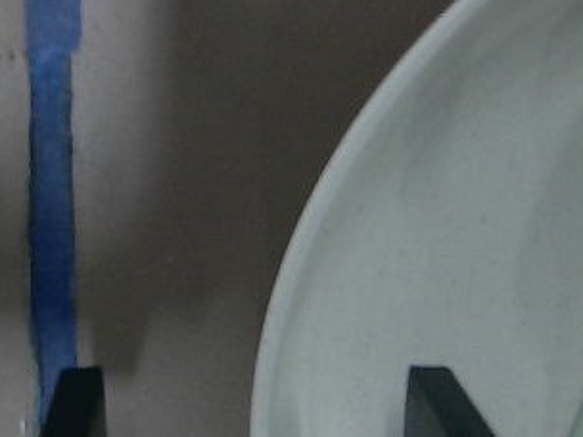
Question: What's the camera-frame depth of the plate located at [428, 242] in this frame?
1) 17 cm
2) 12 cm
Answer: 1)

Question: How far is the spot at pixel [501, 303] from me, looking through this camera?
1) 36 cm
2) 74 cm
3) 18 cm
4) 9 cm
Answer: 3)

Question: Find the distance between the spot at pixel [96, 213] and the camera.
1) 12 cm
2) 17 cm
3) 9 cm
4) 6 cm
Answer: 2)

